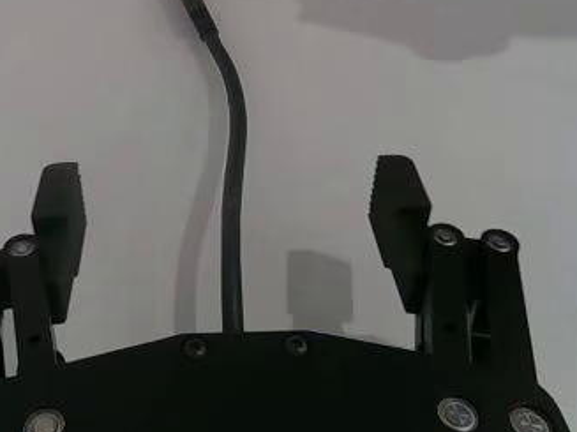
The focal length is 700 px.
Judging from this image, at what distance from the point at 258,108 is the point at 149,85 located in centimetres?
3.7

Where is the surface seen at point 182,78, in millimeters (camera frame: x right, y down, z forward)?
(-34, -45, 221)

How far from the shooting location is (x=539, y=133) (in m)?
0.21

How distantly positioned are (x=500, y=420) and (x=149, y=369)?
0.06 m

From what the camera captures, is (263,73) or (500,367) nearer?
(500,367)

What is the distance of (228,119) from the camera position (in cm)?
21.1

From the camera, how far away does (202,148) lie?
20.6 centimetres

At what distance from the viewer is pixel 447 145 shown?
208mm

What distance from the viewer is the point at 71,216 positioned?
6.07 inches

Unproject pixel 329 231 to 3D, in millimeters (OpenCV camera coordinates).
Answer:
(11, 4, 192)

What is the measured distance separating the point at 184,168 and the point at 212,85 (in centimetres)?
3.4

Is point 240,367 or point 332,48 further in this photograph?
point 332,48

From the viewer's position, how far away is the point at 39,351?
13.0 cm

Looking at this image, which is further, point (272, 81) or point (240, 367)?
point (272, 81)

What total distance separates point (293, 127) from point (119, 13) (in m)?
0.08

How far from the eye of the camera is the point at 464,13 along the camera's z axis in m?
0.23

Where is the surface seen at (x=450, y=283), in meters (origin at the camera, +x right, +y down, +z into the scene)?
(0.033, 0.013, 0.150)

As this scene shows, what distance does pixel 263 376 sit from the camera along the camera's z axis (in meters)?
0.12

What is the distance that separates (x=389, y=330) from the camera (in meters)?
0.18

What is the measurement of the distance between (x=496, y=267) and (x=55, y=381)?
0.09m

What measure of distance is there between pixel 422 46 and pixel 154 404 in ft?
0.52
